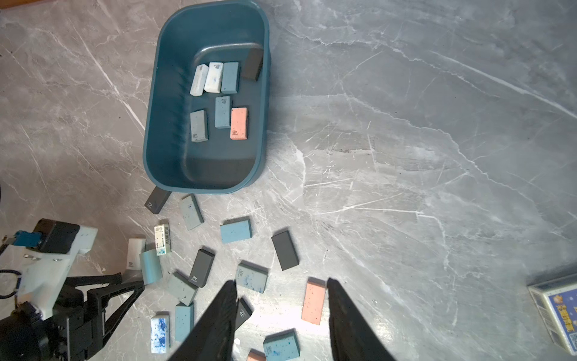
* **the surface at (x=193, y=245) to the surface at (x=502, y=337) dist (cm):** 40.7
* **depth of the surface at (x=358, y=85) (cm):** 29.6
* **larger camera distance the surface at (x=477, y=177) or the surface at (x=372, y=16):** surface at (x=372, y=16)
* **camera range to the surface at (x=62, y=315) (cm):** 21.2
